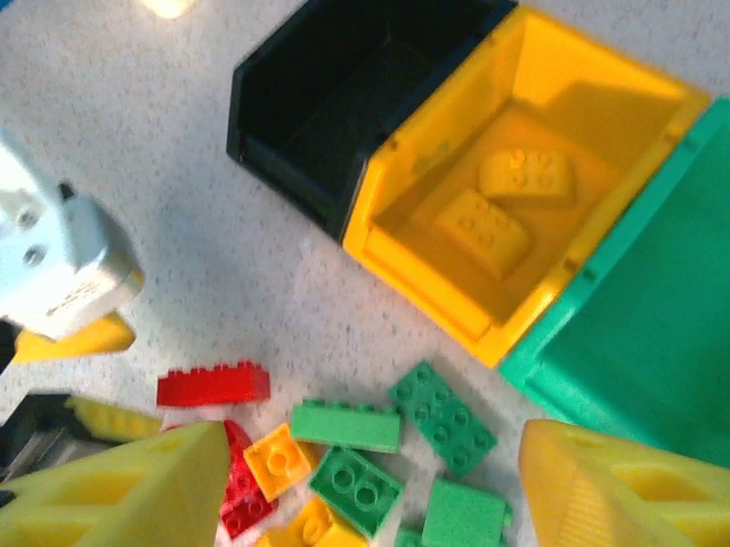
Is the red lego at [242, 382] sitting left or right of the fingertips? left
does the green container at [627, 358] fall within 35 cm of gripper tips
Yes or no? yes
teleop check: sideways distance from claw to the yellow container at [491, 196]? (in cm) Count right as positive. 8
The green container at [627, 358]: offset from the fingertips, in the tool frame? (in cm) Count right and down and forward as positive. [16, 9, 15]
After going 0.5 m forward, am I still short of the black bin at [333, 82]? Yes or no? no
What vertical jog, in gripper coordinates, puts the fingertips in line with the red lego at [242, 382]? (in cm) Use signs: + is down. 11
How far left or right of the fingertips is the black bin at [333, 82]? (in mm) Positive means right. -29
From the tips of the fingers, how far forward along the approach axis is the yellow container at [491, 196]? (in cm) 22
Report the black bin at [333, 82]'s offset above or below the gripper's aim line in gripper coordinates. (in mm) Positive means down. -55
